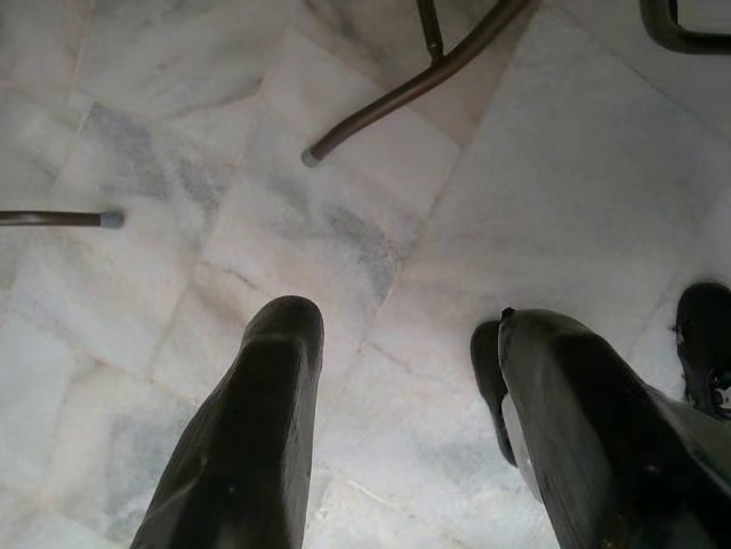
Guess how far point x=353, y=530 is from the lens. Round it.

Approximately 67 centimeters.

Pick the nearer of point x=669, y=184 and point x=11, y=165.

That's point x=669, y=184.

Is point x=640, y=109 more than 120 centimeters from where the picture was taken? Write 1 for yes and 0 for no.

0

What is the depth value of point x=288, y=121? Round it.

Estimated at 69 centimeters.

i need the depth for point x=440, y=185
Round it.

66 centimeters, roughly.

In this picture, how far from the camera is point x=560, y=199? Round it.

Around 64 centimeters.

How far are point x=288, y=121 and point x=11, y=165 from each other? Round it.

Approximately 48 centimeters.

